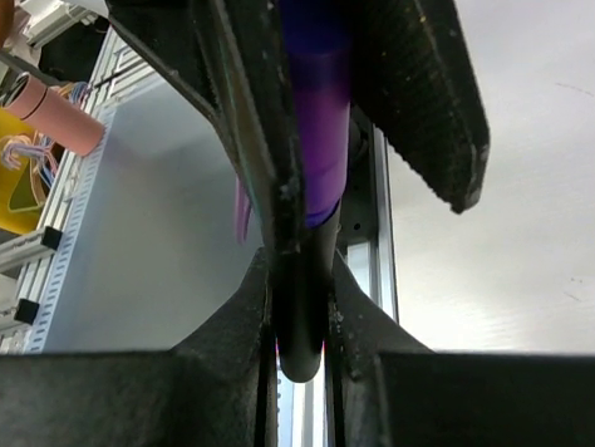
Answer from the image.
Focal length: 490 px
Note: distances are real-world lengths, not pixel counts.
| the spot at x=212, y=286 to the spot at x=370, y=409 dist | 47.5 centimetres |
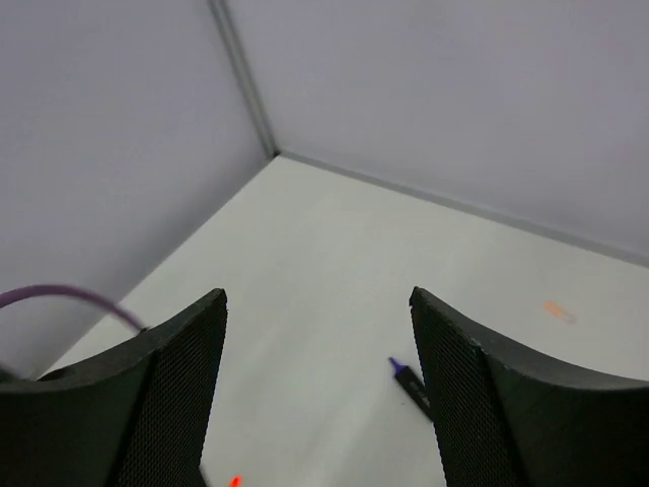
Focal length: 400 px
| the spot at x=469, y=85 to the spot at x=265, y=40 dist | 40.8 centimetres |
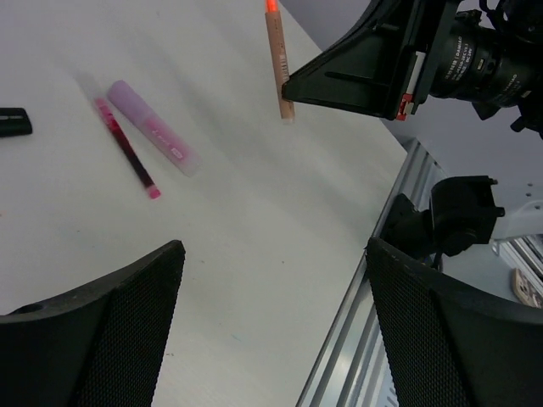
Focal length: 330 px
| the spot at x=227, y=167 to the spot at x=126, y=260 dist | 15.7 centimetres |
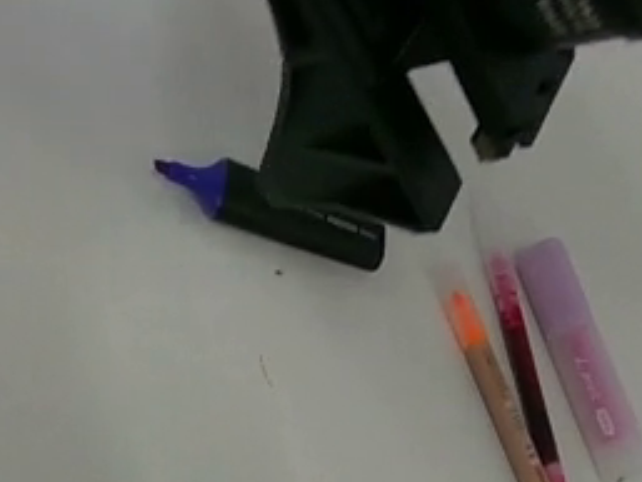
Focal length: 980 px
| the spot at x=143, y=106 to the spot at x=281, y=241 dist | 7.8 centimetres |
